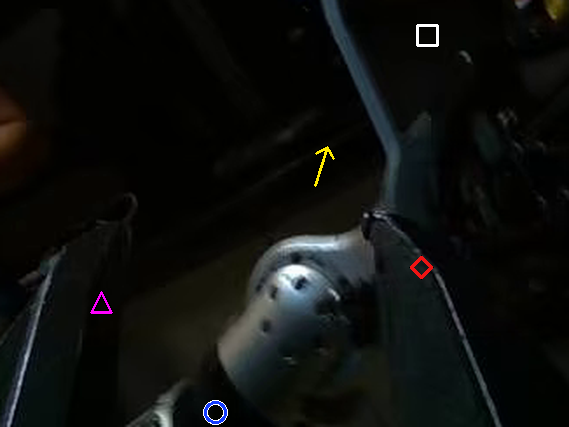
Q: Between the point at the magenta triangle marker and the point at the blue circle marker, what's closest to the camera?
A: The point at the magenta triangle marker.
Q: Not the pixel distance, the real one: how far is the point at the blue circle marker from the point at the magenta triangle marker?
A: 20.0 cm.
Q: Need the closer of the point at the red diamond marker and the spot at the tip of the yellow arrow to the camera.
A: The point at the red diamond marker.
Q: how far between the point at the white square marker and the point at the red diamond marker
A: 9.1 cm.
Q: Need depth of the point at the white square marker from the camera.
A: 17.0 cm.
